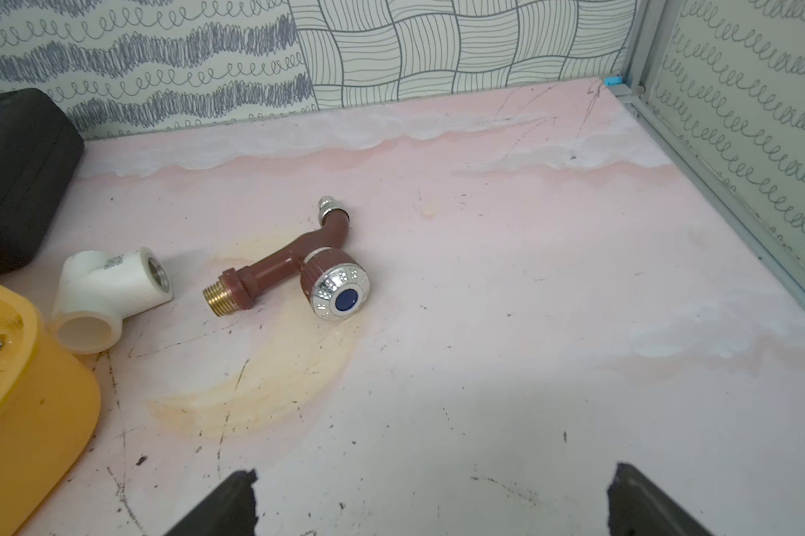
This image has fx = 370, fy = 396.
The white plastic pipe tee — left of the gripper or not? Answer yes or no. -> yes
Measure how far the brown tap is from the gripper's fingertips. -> 0.15 m
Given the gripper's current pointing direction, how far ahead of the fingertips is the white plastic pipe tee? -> 0.14 m
